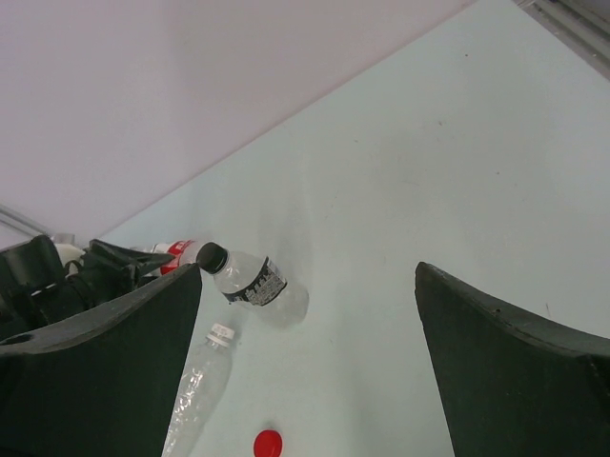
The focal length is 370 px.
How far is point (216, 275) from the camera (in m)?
0.39
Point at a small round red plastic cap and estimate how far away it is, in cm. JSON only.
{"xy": [268, 443], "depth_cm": 39.5}
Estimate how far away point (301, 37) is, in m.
0.64
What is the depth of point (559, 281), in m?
0.33
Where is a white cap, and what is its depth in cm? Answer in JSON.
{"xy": [219, 333], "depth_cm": 48.1}
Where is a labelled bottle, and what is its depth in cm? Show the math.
Position in the image: (249, 280)
Edges: (241, 303), (267, 257)
Size in the image = √((267 − 241)² + (303 − 257)²) = 53 px
Physical size ≈ 6.0 cm
Depth = focal length × physical size / size in the image = 370 × 6.0 / 53 = 41.9 cm
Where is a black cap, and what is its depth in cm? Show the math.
Position in the image: (213, 256)
Edges: (199, 250), (224, 265)
Size in the image = √((224 − 199)² + (265 − 250)²) = 29 px
Physical size ≈ 2.9 cm
Depth = focal length × physical size / size in the image = 370 × 2.9 / 29 = 37.0 cm
